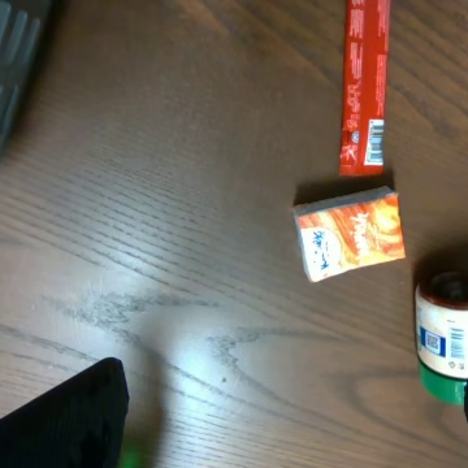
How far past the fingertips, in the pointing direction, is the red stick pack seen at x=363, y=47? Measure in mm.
Roughly 240 mm
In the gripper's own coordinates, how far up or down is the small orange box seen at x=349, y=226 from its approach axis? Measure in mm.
Down: 52 mm
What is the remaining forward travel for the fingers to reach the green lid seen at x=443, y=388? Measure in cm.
Roughly 16.6 cm
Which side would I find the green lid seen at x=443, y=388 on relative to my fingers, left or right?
Right
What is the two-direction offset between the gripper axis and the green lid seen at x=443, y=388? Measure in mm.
Right: 115 mm, down: 174 mm
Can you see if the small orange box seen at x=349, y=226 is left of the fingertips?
No
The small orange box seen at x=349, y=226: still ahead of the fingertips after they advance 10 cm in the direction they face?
Yes
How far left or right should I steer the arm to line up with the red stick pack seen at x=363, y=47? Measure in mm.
Right: 47 mm
